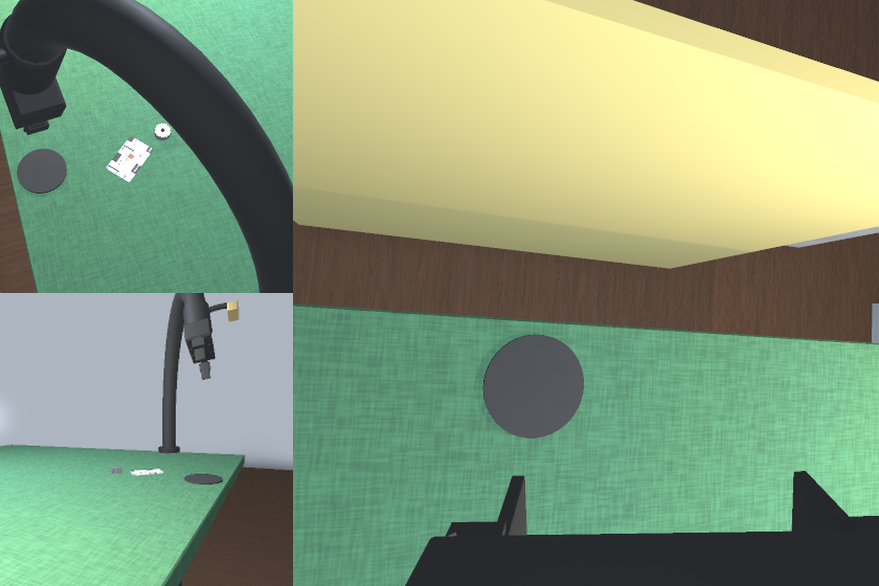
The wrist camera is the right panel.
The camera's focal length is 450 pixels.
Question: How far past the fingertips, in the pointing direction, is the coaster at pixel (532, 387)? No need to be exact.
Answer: 25 centimeters

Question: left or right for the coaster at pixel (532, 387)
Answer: Left

